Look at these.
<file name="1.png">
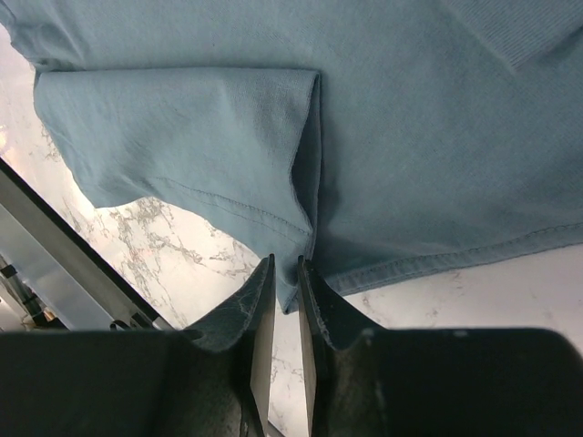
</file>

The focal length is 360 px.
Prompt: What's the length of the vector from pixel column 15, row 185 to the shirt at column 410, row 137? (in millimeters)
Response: 509 millimeters

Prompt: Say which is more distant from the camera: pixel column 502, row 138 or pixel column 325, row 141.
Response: pixel column 325, row 141

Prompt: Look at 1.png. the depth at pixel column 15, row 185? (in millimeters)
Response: 445 millimeters

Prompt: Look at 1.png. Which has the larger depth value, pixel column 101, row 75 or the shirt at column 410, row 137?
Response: pixel column 101, row 75

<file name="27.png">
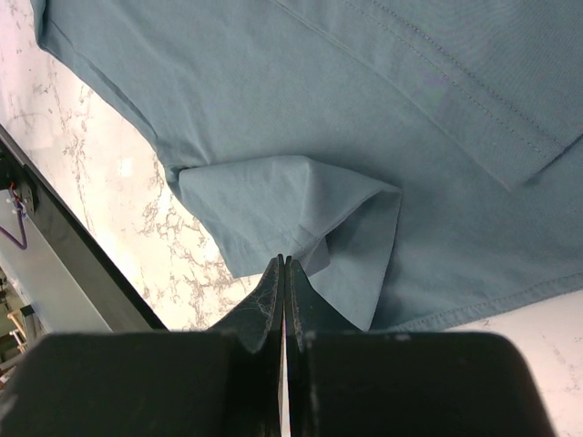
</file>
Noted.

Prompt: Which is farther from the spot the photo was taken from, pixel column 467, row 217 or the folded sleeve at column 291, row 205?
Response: the folded sleeve at column 291, row 205

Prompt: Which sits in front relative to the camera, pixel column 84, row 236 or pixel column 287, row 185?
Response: pixel column 287, row 185

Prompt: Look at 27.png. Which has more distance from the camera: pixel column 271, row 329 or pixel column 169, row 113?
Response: pixel column 169, row 113

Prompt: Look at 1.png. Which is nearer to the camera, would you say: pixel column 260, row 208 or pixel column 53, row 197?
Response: pixel column 260, row 208

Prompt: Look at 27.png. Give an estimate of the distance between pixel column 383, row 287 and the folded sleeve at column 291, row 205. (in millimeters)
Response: 78 millimeters

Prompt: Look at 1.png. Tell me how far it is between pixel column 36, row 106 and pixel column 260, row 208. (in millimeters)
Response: 167 millimeters

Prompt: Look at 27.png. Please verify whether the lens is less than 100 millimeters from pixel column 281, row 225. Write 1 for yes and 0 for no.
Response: 0

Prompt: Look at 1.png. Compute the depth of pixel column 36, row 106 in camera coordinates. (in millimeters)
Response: 219 millimeters

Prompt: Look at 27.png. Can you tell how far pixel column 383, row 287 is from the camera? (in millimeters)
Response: 218 millimeters

